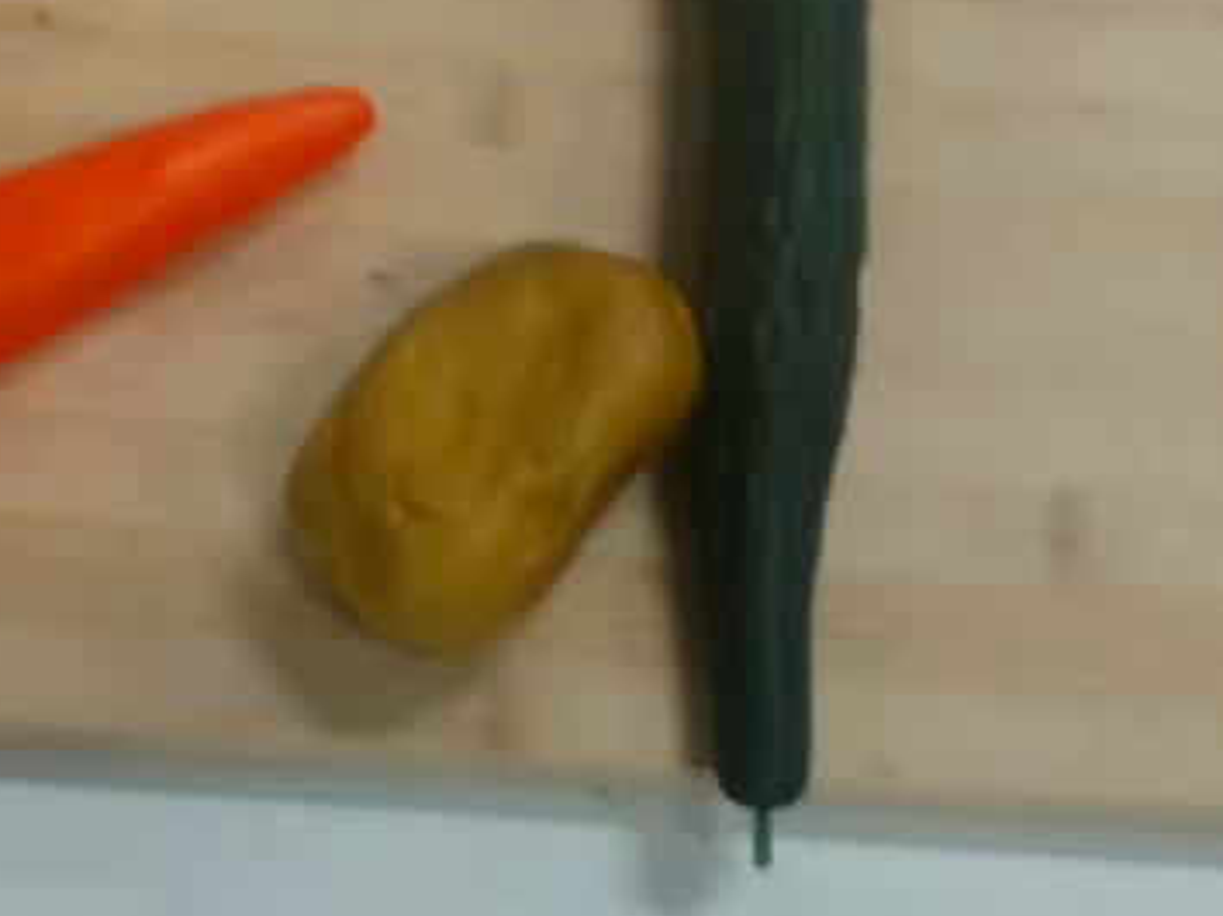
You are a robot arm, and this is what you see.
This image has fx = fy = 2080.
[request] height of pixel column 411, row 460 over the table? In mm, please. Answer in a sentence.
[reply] It's 61 millimetres up.
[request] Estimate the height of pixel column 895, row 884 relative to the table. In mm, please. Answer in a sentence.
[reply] Its height is 0 millimetres.
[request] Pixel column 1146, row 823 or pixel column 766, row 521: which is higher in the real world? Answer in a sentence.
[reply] It's pixel column 766, row 521.
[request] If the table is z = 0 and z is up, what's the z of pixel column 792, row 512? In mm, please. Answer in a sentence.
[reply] Its height is 37 millimetres.
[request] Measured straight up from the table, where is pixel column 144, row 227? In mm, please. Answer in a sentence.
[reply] It's 34 millimetres up.
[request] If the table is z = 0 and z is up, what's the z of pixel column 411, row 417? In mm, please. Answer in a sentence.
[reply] Its height is 61 millimetres.
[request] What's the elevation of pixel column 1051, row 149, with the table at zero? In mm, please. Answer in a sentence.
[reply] Its height is 15 millimetres.
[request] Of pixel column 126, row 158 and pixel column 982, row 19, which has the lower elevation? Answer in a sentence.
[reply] It's pixel column 982, row 19.
